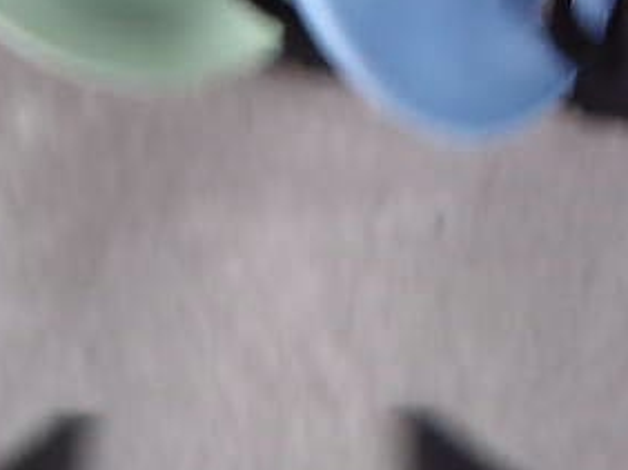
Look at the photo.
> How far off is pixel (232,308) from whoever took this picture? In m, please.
0.402 m
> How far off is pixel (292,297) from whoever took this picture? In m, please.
0.395 m
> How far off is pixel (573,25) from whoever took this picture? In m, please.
0.327 m
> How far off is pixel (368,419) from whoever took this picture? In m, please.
0.373 m
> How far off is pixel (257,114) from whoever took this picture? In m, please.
0.421 m
